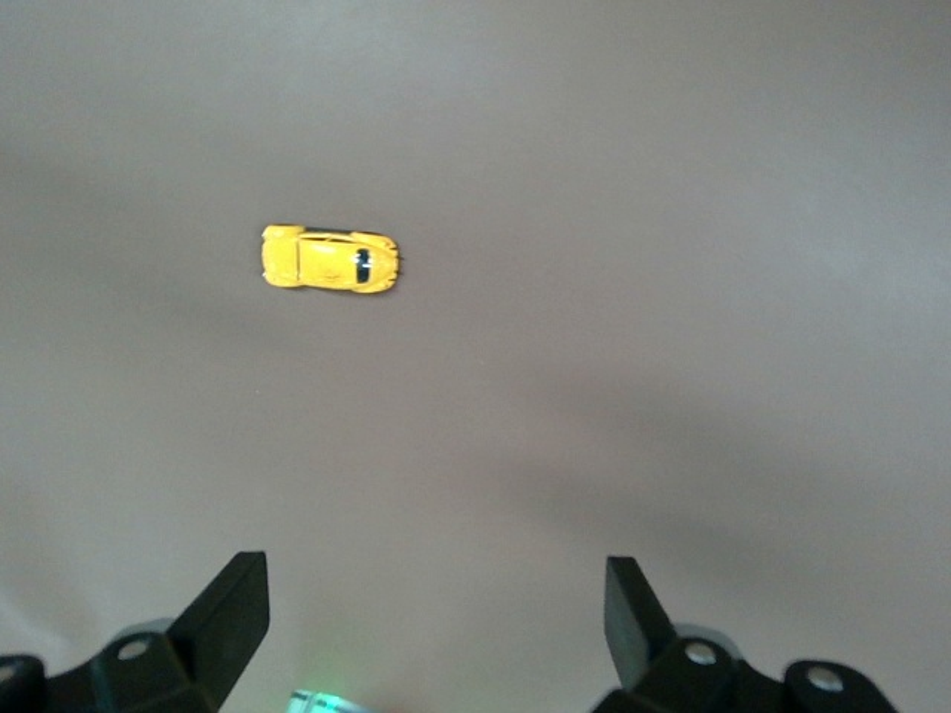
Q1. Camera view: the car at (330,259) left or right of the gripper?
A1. left

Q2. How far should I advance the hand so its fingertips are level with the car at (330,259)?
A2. 27 cm

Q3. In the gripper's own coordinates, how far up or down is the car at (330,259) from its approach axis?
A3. up: 10 cm

